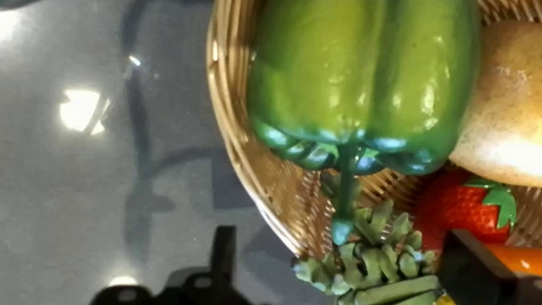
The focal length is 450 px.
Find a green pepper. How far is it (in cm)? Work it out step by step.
Location: (365, 70)
Edge pixels: (248, 112), (465, 112)
Span in the image = 465 − 248 = 217 px
Actual span ≈ 7.2 cm
Distance from the camera = focal length × actual span ÷ span in the image = 450 × 7.2 ÷ 217 = 14.9 cm
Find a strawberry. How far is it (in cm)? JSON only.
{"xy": [465, 202], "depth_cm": 21.8}
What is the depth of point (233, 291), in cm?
11.6
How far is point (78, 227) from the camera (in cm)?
22.9
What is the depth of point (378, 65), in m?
0.139
